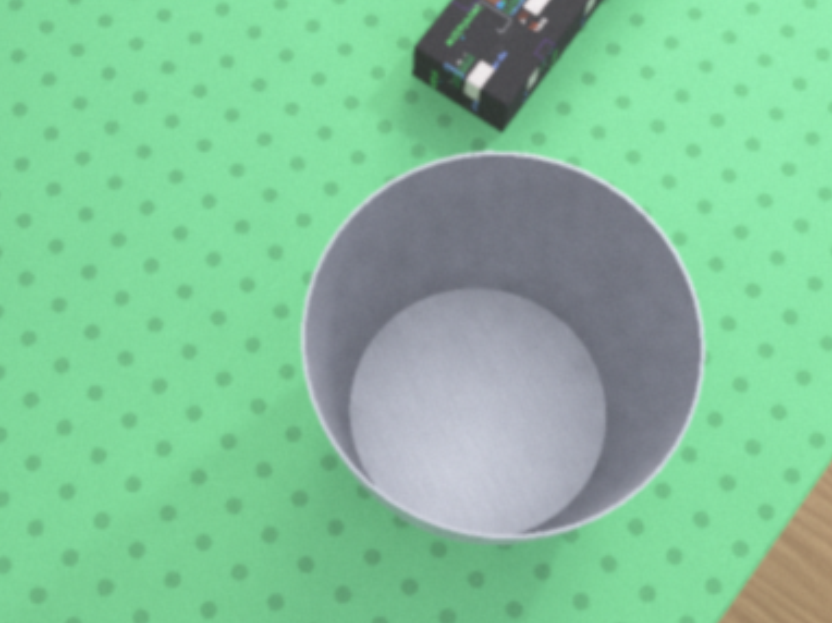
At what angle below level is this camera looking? 72°.
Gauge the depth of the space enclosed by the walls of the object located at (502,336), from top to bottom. 11.6 cm.
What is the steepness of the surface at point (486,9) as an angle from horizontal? 0°.
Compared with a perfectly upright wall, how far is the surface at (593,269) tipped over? 8°.
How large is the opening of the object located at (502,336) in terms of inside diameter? 14.4 cm.
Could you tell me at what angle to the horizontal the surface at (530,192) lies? 85°.
